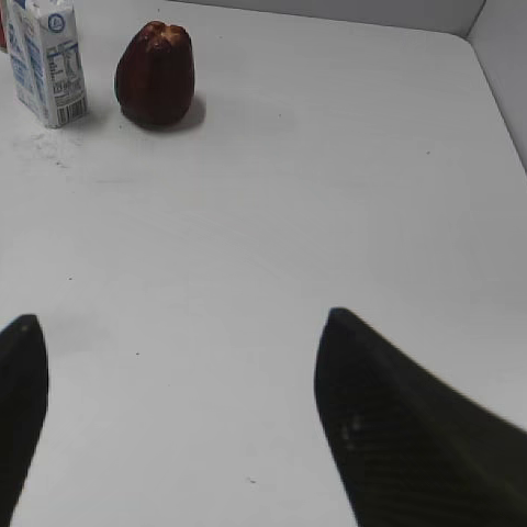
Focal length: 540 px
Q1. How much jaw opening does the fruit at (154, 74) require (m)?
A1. Somewhere near 0.071 m.

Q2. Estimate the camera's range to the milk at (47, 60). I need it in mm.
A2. Its depth is about 450 mm.

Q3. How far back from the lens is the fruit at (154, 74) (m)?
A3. Looks like 0.461 m.

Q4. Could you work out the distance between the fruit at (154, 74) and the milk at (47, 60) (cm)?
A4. I get 8.8 cm.

